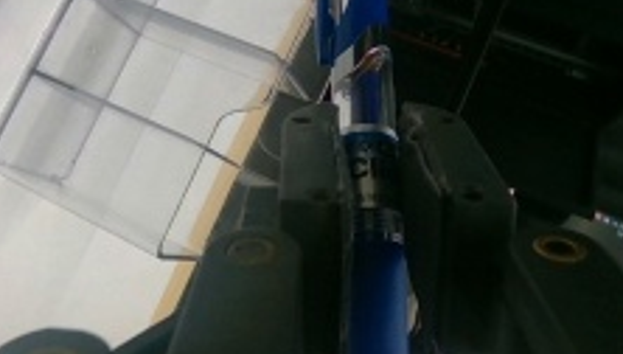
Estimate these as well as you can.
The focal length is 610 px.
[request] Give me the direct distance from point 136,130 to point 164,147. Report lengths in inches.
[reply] around 0.5 inches
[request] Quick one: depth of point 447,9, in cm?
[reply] around 206.3 centimeters
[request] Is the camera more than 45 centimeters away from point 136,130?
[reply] no
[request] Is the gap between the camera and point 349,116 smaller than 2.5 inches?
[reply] no
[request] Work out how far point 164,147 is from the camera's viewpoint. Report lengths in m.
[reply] around 0.224 meters
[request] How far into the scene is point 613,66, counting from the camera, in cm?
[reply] around 203.0 centimeters
